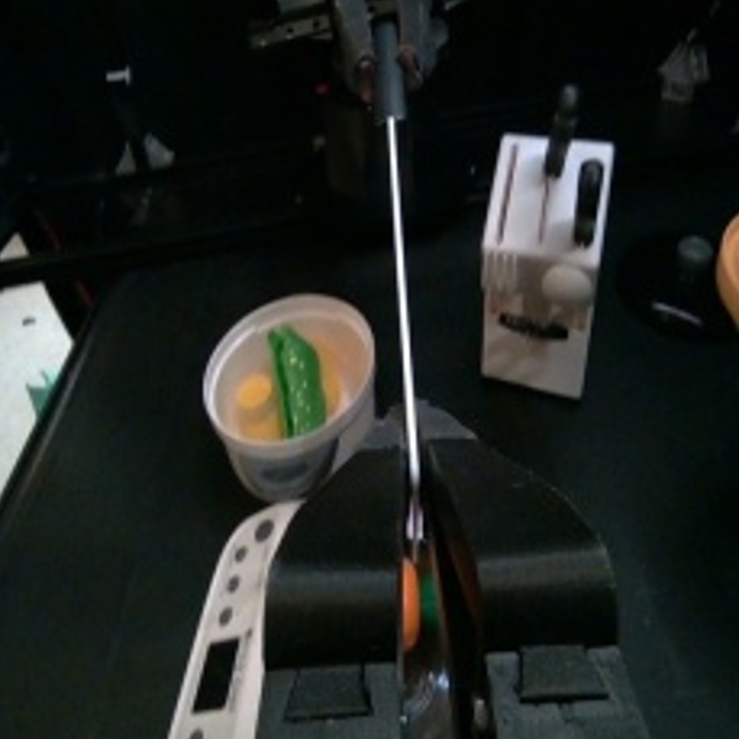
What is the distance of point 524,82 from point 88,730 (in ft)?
2.279

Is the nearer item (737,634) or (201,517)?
(737,634)

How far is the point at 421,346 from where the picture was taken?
42.1 cm

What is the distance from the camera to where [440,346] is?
1.371 feet

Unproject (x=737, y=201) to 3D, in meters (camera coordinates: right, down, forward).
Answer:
(0.364, -0.125, 0.487)

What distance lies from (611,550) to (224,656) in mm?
220

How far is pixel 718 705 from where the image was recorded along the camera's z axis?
235mm

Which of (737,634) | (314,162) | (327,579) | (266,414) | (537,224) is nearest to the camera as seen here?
(327,579)

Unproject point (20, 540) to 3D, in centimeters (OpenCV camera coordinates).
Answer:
(-24.0, 8.9, 35.4)

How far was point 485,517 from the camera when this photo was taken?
0.082 meters

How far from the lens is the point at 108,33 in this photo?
2.067 feet

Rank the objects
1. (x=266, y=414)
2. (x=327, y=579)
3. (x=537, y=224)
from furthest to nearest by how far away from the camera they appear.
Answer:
(x=266, y=414) > (x=537, y=224) > (x=327, y=579)

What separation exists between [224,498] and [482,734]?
0.298 meters

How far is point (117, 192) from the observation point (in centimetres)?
67.9

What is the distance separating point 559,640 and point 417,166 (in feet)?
1.642

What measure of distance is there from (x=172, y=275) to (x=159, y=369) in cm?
12.4

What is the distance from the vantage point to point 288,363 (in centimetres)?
36.1

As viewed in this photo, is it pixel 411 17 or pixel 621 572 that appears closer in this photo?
pixel 621 572

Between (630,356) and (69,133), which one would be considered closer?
(630,356)

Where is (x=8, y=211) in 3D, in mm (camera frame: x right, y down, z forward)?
(-459, -151, 653)

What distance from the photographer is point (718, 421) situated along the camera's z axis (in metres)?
0.334

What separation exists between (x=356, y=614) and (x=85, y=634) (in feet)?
0.990

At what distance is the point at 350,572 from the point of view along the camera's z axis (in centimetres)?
7.3
